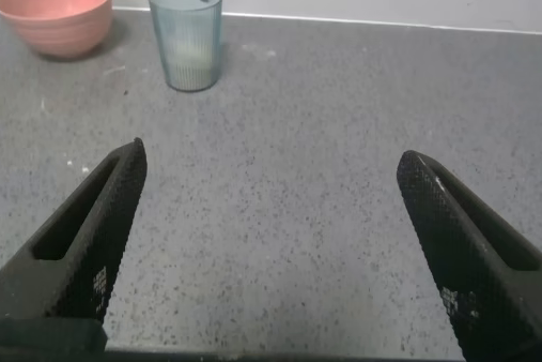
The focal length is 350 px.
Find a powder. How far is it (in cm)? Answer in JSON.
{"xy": [185, 48], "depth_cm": 40.4}
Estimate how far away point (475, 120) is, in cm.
43.7
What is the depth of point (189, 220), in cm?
31.6
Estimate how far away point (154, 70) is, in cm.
48.4
